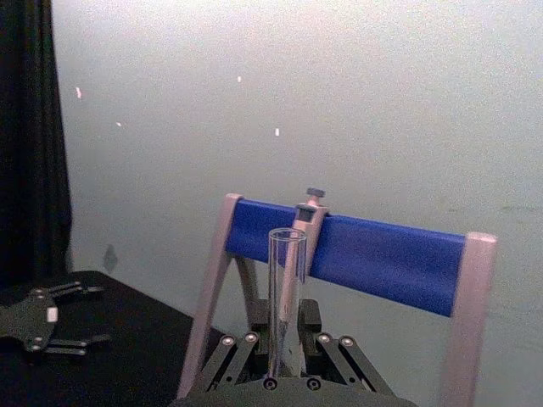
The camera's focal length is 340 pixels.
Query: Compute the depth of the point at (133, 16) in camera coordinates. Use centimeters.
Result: I'd say 69 cm.
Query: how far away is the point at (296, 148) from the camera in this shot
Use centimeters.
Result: It's roughly 49 cm from the lens.
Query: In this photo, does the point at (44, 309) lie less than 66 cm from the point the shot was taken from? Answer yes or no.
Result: Yes.
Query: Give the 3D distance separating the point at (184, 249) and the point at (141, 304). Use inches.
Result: It's about 6 in.
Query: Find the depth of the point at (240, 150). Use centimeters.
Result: Depth: 56 cm.
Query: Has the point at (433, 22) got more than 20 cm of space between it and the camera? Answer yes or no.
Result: Yes.
